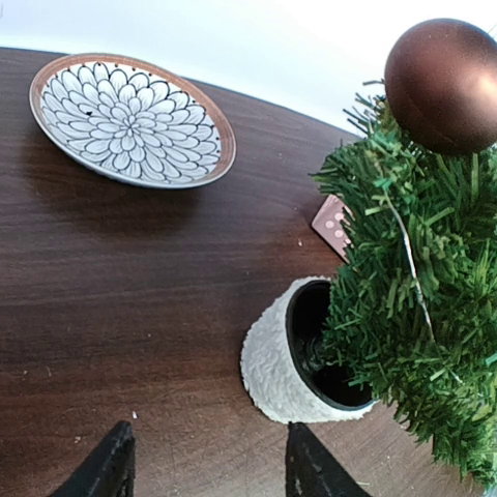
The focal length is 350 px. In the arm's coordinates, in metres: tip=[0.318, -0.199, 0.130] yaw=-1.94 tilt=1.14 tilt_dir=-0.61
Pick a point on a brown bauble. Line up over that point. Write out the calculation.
Brown bauble: at (449, 85)
Where the gripper would land: (118, 459)
Offset right in the picture ≈ 0.026 m
Offset up in the picture ≈ 0.071 m
Picture right, in the arm's axes = (cos(yaw), sin(yaw)) = (cos(-1.94), sin(-1.94)) = (-0.361, -0.933)
Picture up, in the arm's axes = (-sin(yaw), cos(yaw)) = (0.933, -0.361)
Move = offset right × picture right + offset up × picture up = 0.026 × (-0.361, -0.933) + 0.071 × (0.933, -0.361) = (0.057, -0.050) m
Target = tip + move = (0.318, -0.199) + (0.057, -0.050) = (0.375, -0.249) m
Distance to move = √(0.057² + (-0.050)²) = 0.076 m
Already lined up (within 0.02 m)? 0.076 ≥ 0.02, so no
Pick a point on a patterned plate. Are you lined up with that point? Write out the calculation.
Patterned plate: at (132, 118)
Where the gripper would land: (118, 459)
Offset right in the picture ≈ -0.042 m (measured parallel to the ground, though from here the point appears right of the landing spot)
Offset up in the picture ≈ 0.300 m
Picture right, in the arm's axes = (cos(yaw), sin(yaw)) = (cos(-1.94), sin(-1.94)) = (-0.361, -0.933)
Picture up, in the arm's axes = (-sin(yaw), cos(yaw)) = (0.933, -0.361)
Move = offset right × picture right + offset up × picture up = -0.042 × (-0.361, -0.933) + 0.300 × (0.933, -0.361) = (0.295, -0.069) m
Target = tip + move = (0.318, -0.199) + (0.295, -0.069) = (0.613, -0.268) m
Distance to move = √(0.295² + (-0.069)²) = 0.303 m
Lined up (within 0.02 m)? 0.303 ≥ 0.02, so no
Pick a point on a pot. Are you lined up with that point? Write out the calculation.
Pot: at (276, 362)
Where the gripper would land: (118, 459)
Offset right in the picture ≈ 0.081 m
Offset up in the picture ≈ 0.062 m
Picture right, in the arm's axes = (cos(yaw), sin(yaw)) = (cos(-1.94), sin(-1.94)) = (-0.361, -0.933)
Picture up, in the arm's axes = (-sin(yaw), cos(yaw)) = (0.933, -0.361)
Move = offset right × picture right + offset up × picture up = 0.081 × (-0.361, -0.933) + 0.062 × (0.933, -0.361) = (0.029, -0.098) m
Target = tip + move = (0.318, -0.199) + (0.029, -0.098) = (0.347, -0.297) m
Distance to move = √(0.029² + (-0.098)²) = 0.102 m
Lined up (within 0.02 m)? 0.102 ≥ 0.02, so no
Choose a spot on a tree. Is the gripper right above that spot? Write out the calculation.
Tree: at (447, 281)
Where the gripper would land: (118, 459)
Offset right in the picture ≈ 0.059 m
Offset up in the picture ≈ 0.040 m
Picture right, in the arm's axes = (cos(yaw), sin(yaw)) = (cos(-1.94), sin(-1.94)) = (-0.361, -0.933)
Picture up, in the arm's axes = (-sin(yaw), cos(yaw)) = (0.933, -0.361)
Move = offset right × picture right + offset up × picture up = 0.059 × (-0.361, -0.933) + 0.040 × (0.933, -0.361) = (0.016, -0.069) m
Target = tip + move = (0.318, -0.199) + (0.016, -0.069) = (0.334, -0.268) m
Distance to move = √(0.016² + (-0.069)²) = 0.071 m
Lined up (within 0.02 m)? 0.071 ≥ 0.02, so no
